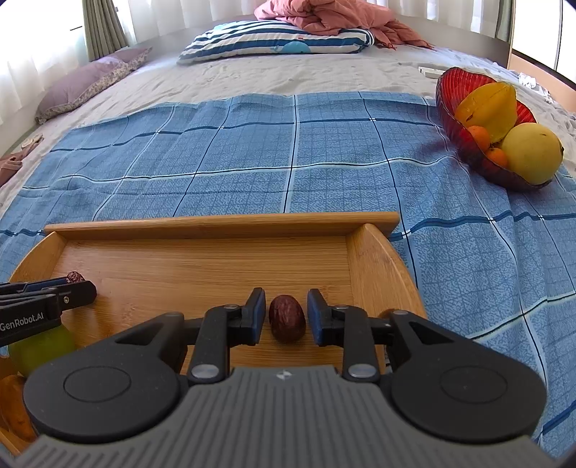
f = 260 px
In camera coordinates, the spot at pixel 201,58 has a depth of 79.7 centimeters.
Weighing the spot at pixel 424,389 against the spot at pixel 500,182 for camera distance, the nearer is the spot at pixel 424,389.
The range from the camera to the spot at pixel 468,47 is 98.6 centimeters.
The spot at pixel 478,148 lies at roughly 24.1 centimeters from the camera.
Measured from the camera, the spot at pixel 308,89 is 47.7 centimeters away.
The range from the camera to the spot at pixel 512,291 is 15.0 centimeters.
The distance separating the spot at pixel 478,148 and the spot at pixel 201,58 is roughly 93.0 centimeters.
